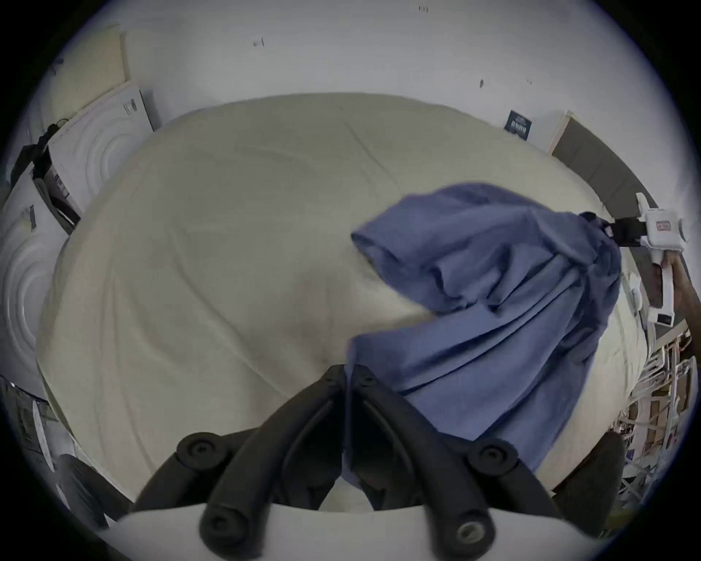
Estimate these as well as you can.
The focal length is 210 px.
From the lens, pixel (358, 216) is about 8.0 inches away.
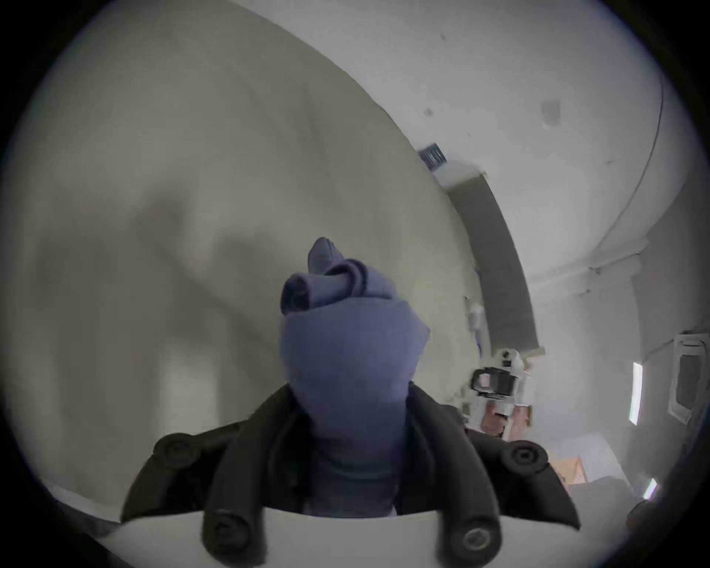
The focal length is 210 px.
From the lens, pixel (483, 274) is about 40.8 inches away.
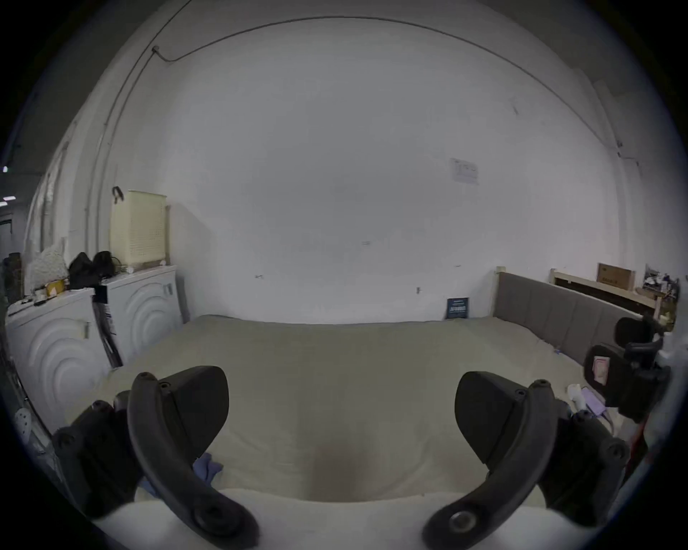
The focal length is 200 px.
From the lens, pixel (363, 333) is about 40.5 inches away.
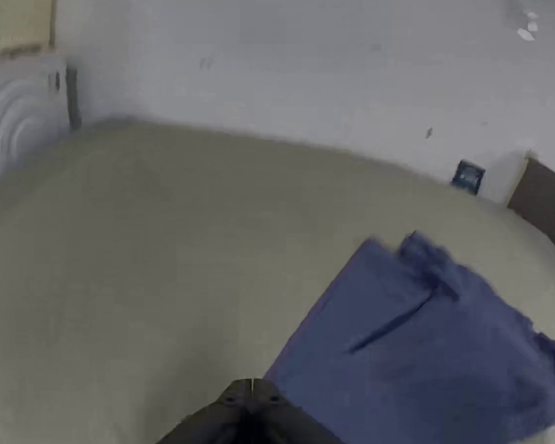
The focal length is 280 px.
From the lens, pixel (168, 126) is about 39.2 inches away.
